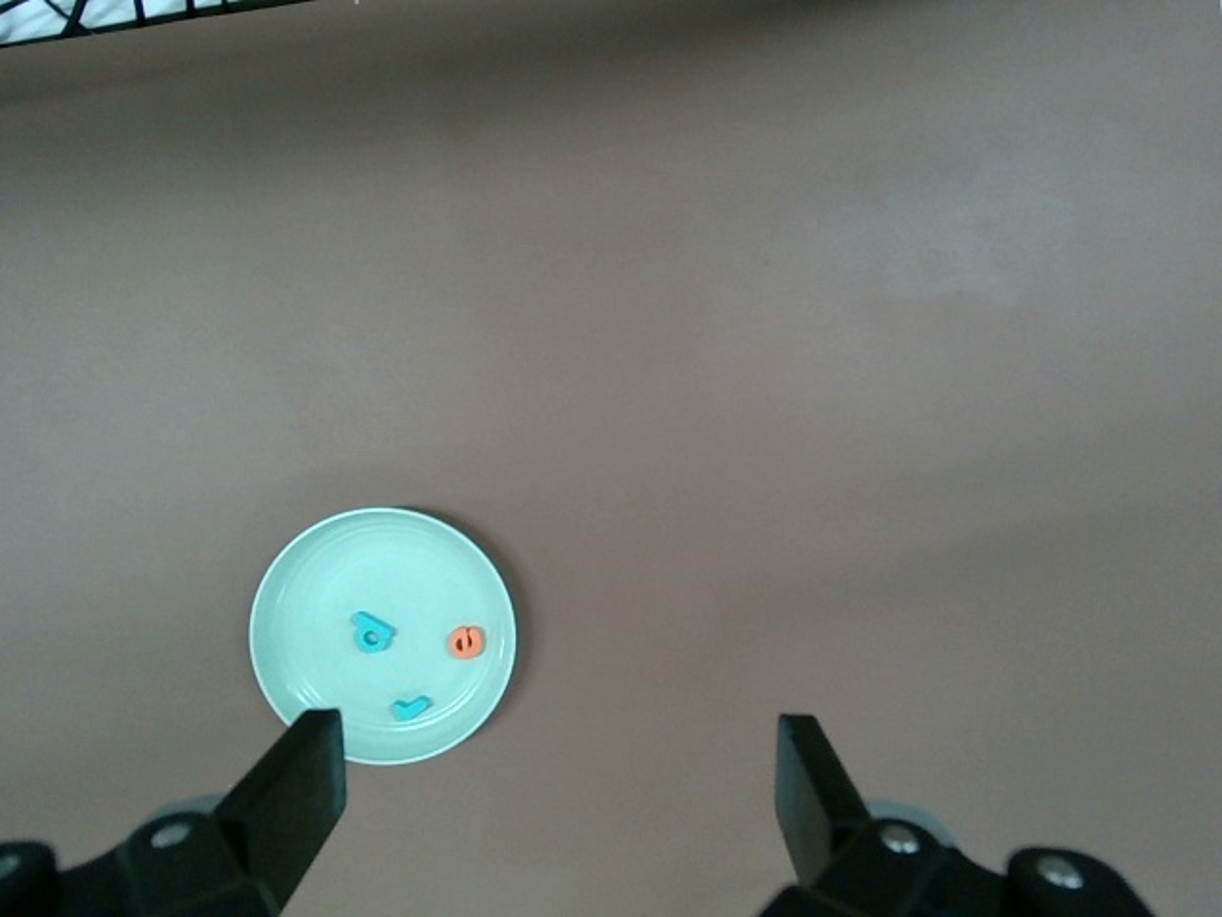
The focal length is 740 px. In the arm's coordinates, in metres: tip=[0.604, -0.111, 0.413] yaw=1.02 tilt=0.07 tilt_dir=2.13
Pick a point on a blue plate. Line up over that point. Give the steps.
Blue plate: pixel (384, 612)
Spot straight below the gripper: (580, 511)
Gap right in the image: about -0.152 m
Gap up in the image: about -0.076 m
Image right, in the arm's axes = (cos(yaw), sin(yaw)) = (cos(1.02), sin(1.02)) = (0.523, 0.852)
Image up, in the arm's axes = (-sin(yaw), cos(yaw)) = (-0.852, 0.523)
Move = gap right * image right + gap up * image up = -0.152 * (0.523, 0.852) + (-0.076) * (-0.852, 0.523) = (-0.015, -0.169) m
Goal = tip + move = (0.604, -0.111) + (-0.015, -0.169) = (0.589, -0.280) m
Length of the move = sqrt((-0.015)^2 + (-0.169)^2) = 0.170 m
Already lined up (within 0.02 m)? 0.170 >= 0.02, so no
